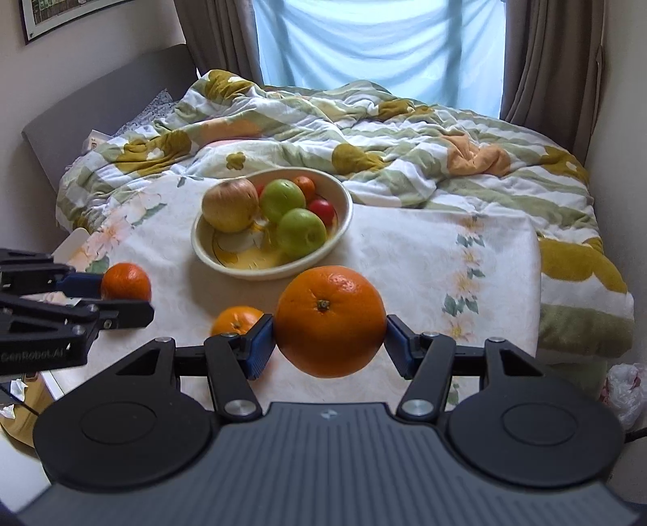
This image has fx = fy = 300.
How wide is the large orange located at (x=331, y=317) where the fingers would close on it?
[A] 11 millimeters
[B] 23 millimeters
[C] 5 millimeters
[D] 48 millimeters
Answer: [D]
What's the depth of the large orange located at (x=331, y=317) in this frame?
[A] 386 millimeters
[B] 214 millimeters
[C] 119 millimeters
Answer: [C]
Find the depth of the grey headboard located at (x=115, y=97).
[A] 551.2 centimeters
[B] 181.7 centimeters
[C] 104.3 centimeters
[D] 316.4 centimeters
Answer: [C]
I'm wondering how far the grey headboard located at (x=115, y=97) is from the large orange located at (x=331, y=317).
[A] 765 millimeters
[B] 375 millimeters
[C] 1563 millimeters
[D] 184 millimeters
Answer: [C]
